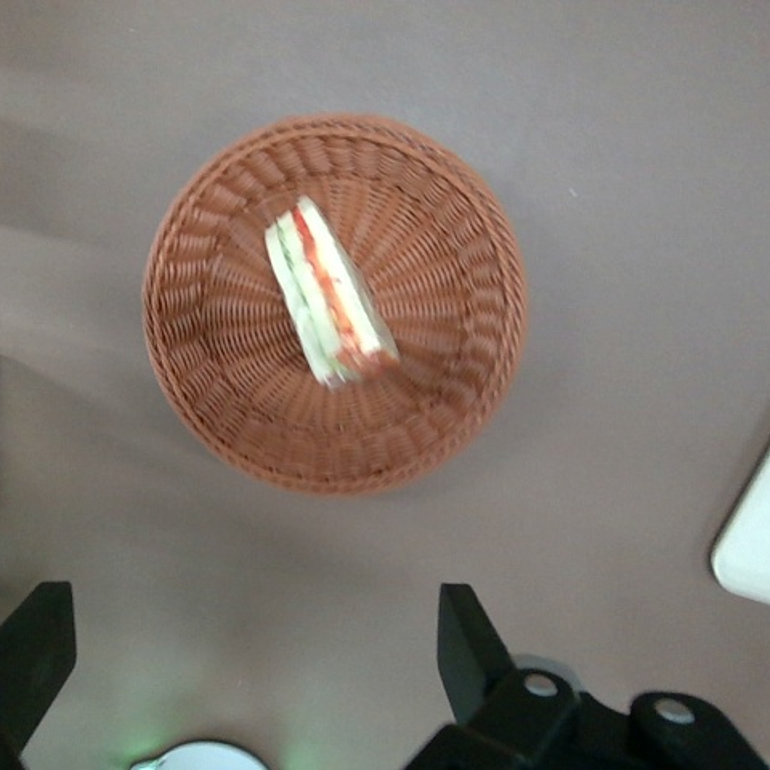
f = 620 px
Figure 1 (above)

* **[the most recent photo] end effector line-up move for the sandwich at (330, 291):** Right: 3 centimetres / up: 8 centimetres
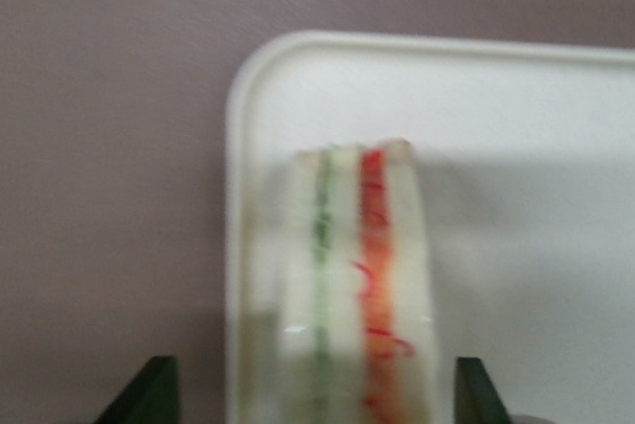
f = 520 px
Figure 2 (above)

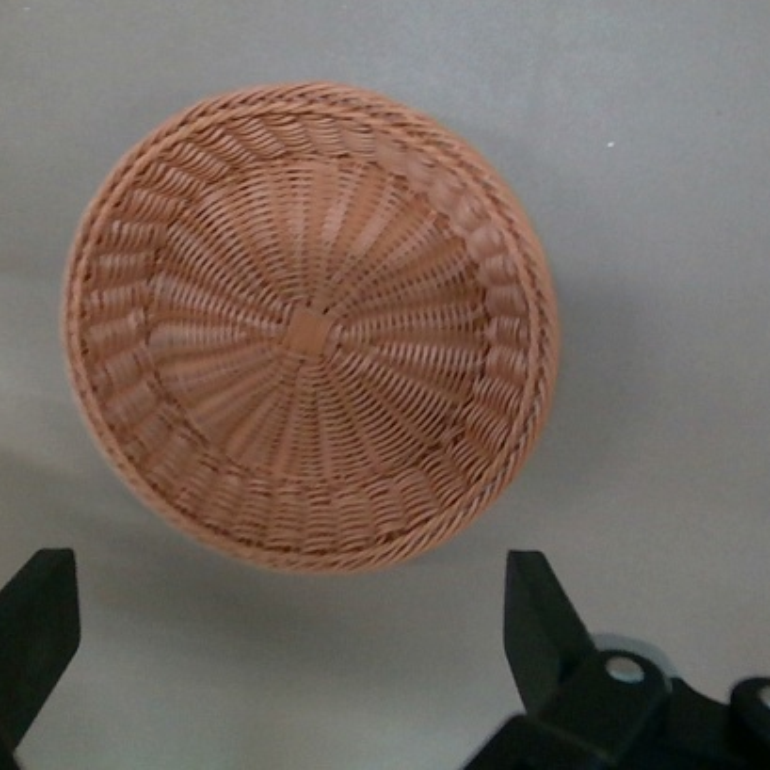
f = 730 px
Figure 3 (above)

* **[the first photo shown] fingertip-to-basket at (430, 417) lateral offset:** Right: 12 centimetres
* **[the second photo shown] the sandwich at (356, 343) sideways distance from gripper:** Right: 1 centimetre
